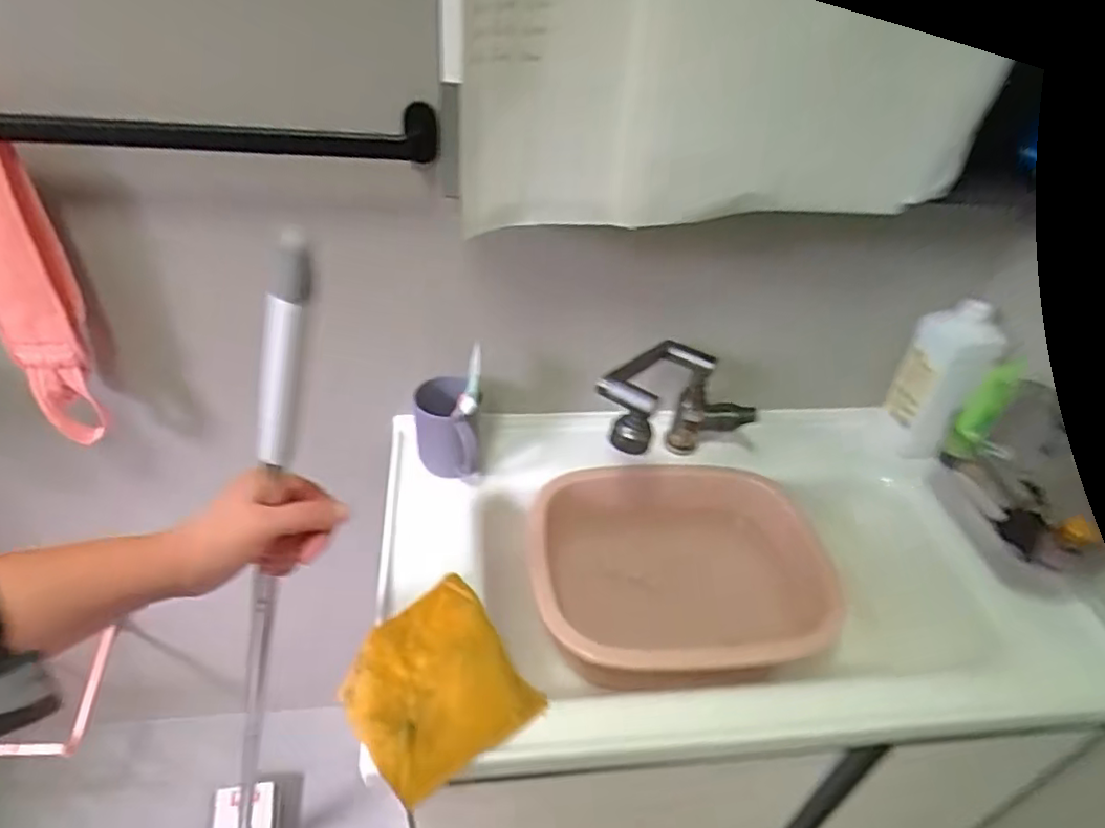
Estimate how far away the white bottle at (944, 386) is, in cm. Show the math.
Edge pixels: (991, 305), (895, 447)
Real size: about 22.6 cm
Size in pixels = sqrt((991 - 895)^2 + (447 - 305)^2) = 171 px
Focal length: about 650 px
Distance = focal length * real size / size in pixels = 650 * 22.6 / 171 = 85.9 cm
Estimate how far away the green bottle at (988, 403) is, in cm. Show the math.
Edge pixels: (1014, 360), (953, 457)
Real size: about 13.2 cm
Size in pixels = sqrt((1014 - 953)^2 + (457 - 360)^2) = 115 px
Distance = focal length * real size / size in pixels = 650 * 13.2 / 115 = 74.6 cm
